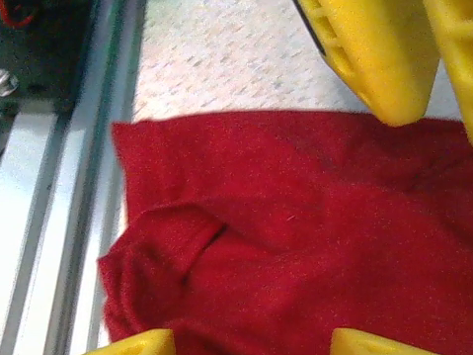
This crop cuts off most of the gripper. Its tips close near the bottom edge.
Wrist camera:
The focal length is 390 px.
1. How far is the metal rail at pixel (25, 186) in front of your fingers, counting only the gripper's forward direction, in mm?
108
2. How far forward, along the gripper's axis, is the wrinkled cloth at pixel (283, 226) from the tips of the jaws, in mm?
78
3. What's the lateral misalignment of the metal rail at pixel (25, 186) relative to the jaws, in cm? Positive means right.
-11.3
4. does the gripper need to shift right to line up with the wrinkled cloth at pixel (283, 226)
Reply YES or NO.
YES
